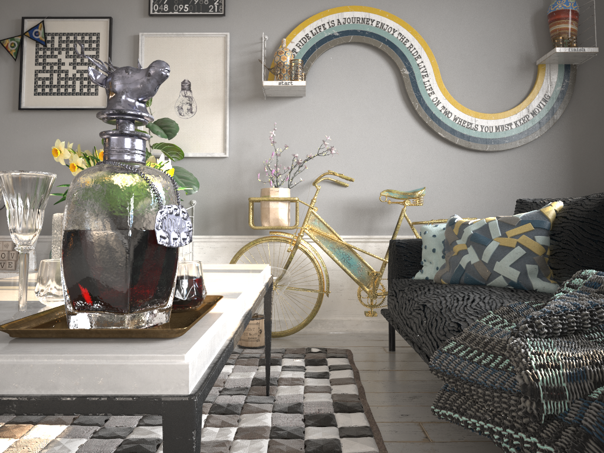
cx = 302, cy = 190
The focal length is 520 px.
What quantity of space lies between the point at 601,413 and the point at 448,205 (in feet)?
8.53

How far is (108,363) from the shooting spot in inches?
22.9

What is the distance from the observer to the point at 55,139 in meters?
3.33

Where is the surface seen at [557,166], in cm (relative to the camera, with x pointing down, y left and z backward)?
(-16, -162, -331)

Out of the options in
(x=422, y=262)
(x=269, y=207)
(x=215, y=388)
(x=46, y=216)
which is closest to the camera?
(x=215, y=388)

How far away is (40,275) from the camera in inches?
36.9

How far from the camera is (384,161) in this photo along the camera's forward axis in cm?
332

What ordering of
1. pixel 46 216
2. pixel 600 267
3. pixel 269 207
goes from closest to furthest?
pixel 600 267 < pixel 269 207 < pixel 46 216

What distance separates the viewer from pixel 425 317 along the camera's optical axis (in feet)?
5.99

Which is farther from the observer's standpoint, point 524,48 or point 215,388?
point 524,48

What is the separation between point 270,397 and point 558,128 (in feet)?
8.26

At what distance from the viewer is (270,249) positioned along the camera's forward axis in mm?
3280

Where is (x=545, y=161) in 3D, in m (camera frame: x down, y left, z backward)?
(-0.19, -1.55, -3.32)

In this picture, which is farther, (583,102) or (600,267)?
(583,102)

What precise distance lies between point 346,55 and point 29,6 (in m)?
2.08

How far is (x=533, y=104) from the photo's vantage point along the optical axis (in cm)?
330

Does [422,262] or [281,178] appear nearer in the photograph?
[422,262]

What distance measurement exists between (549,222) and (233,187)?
74.9 inches

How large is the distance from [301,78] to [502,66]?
52.2 inches

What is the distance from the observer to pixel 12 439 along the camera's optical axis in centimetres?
156

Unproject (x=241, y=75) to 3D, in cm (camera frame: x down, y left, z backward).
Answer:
(-74, 39, -336)

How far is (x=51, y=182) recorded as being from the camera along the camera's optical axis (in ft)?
2.64

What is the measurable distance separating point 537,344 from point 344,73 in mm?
2641
